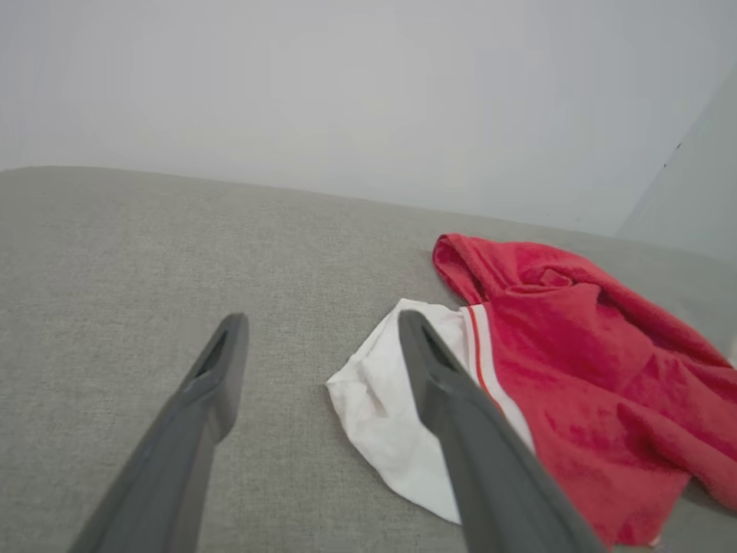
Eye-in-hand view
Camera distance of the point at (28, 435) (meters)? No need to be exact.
It's roughly 0.16 meters from the lens.
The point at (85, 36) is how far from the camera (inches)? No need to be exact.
Somewhere near 16 inches.
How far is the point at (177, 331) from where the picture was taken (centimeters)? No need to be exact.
Depth: 22 centimeters.
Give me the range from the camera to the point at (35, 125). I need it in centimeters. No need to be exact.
45 centimeters, roughly.
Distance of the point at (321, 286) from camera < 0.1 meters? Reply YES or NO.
NO
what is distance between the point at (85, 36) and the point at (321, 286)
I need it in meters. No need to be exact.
Best guess: 0.45 meters.
